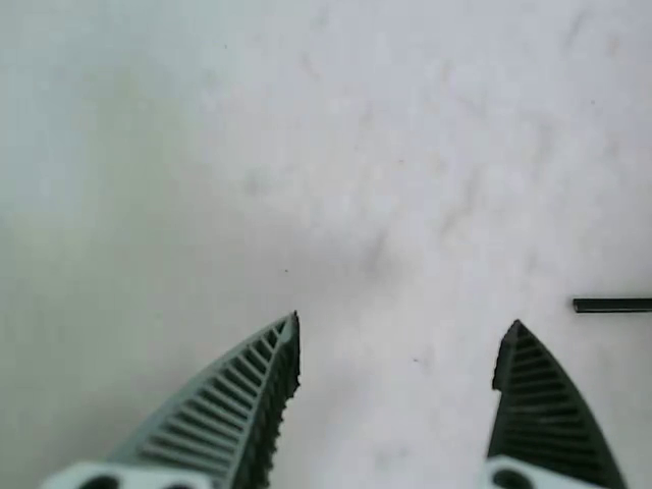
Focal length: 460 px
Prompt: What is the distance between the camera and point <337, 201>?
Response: ~15.7 centimeters

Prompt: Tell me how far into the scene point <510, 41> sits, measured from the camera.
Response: ~15.7 centimeters

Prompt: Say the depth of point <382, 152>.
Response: ~15.7 centimeters

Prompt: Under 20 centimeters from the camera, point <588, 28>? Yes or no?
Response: yes

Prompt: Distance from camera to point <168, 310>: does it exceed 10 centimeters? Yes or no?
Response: yes

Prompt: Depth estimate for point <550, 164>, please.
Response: ~15.3 centimeters

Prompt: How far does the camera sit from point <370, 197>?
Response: ~15.6 centimeters

